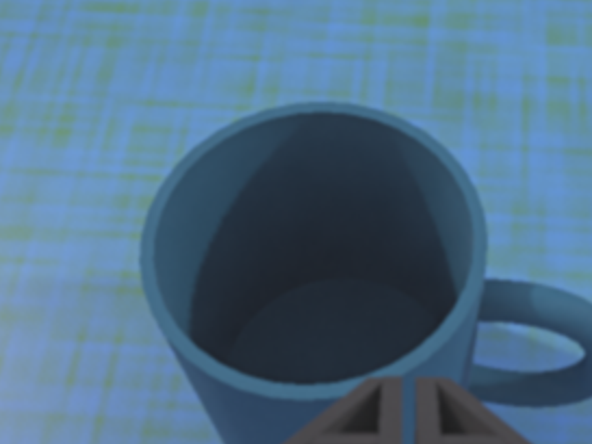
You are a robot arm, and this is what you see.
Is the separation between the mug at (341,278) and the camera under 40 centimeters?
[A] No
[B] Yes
[B] Yes
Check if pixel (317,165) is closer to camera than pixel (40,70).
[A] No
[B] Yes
[B] Yes
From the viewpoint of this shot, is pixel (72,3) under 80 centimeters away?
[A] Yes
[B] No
[A] Yes
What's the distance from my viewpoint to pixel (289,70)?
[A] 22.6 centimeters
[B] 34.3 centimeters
[B] 34.3 centimeters
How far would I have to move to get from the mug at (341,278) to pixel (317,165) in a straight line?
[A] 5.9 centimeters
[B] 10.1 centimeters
[A] 5.9 centimeters
